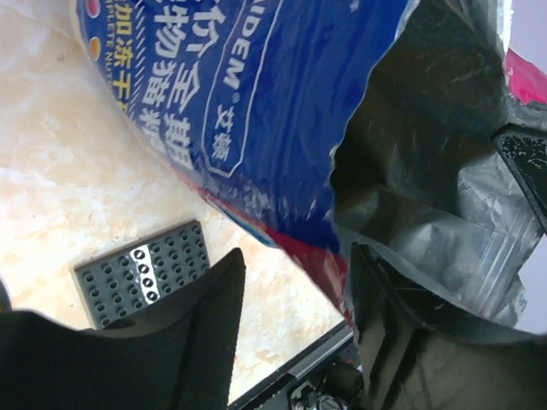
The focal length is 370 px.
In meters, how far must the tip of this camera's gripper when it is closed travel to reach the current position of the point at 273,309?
0.406

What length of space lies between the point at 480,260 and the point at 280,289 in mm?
360

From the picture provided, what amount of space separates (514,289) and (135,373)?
0.233 m

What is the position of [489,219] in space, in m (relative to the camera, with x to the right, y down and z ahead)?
(0.125, 0.009, 0.204)

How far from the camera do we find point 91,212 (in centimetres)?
34.5

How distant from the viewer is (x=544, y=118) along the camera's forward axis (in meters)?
0.171

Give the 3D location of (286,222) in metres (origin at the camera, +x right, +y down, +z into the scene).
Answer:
(0.005, 0.006, 0.130)

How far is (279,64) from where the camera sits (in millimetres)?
119

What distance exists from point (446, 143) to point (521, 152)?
0.125 ft

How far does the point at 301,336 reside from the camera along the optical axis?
1.932 feet

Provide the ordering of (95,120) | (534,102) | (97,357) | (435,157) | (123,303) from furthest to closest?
1. (123,303)
2. (95,120)
3. (435,157)
4. (534,102)
5. (97,357)

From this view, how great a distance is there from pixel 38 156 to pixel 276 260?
0.307 meters

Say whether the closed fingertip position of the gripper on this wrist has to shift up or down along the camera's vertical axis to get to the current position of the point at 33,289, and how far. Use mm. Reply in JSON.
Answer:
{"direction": "down", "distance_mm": 52}

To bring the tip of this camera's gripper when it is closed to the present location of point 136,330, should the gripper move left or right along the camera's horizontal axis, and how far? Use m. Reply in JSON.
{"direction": "left", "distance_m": 0.036}

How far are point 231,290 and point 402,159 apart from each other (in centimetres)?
14.3

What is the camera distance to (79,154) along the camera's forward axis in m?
0.330

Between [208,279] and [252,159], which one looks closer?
[208,279]

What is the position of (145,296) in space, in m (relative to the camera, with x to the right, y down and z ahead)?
(-0.130, 0.094, 0.388)

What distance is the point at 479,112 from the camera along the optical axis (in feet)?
0.608

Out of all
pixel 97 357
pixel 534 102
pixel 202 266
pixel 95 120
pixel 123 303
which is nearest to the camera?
pixel 97 357

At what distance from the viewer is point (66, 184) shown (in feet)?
1.075

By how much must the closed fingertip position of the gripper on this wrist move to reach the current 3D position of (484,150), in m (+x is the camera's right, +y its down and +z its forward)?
(0.105, -0.050, 0.047)

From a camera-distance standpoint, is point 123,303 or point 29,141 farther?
point 123,303

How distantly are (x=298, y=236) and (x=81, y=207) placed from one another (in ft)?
0.907

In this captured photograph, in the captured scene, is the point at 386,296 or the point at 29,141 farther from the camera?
the point at 29,141

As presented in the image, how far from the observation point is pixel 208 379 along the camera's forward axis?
0.278 ft

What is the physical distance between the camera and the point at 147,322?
7.5cm
